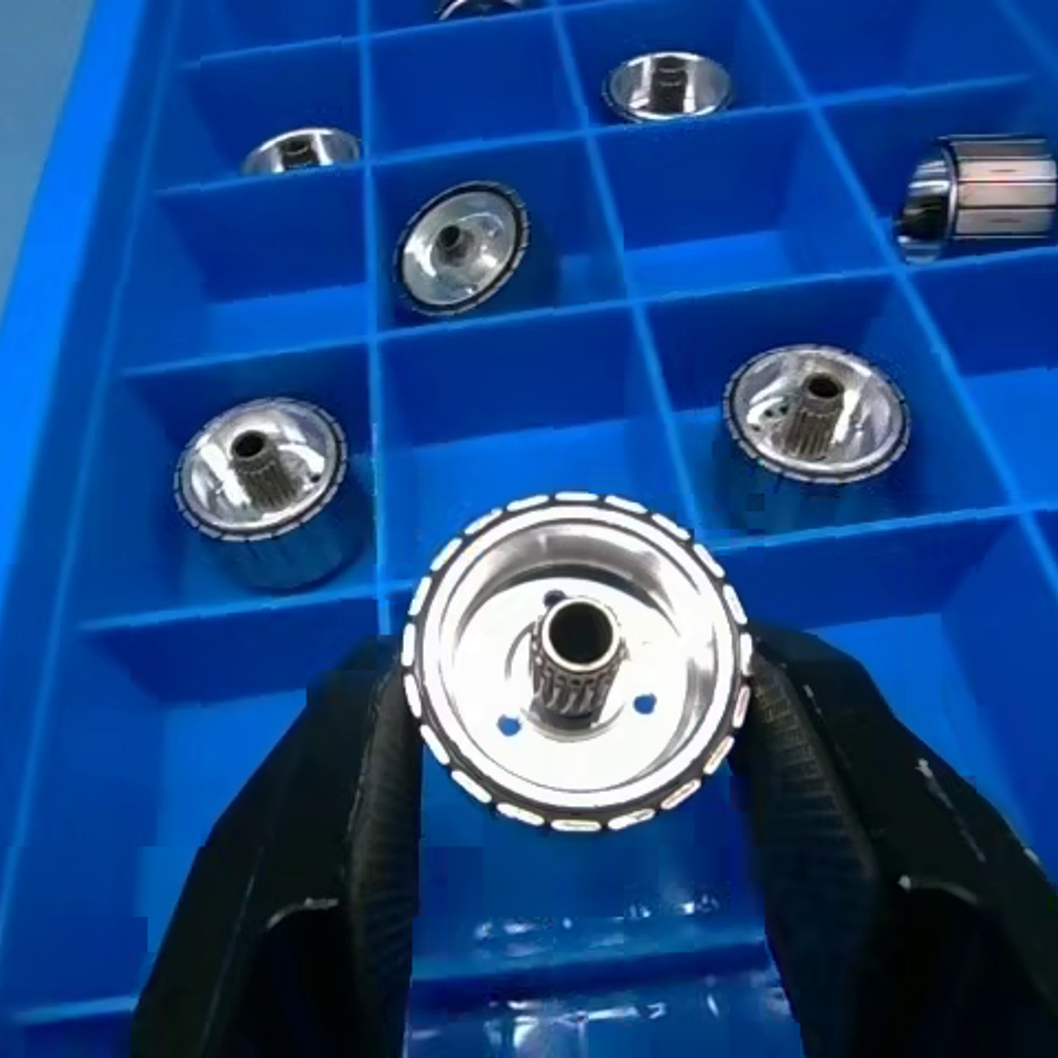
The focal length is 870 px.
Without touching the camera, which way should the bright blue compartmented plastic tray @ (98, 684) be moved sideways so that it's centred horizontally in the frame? right
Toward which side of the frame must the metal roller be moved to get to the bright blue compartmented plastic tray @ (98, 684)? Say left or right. left
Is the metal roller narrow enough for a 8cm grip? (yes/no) yes
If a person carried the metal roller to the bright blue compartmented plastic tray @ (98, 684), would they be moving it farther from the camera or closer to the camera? farther
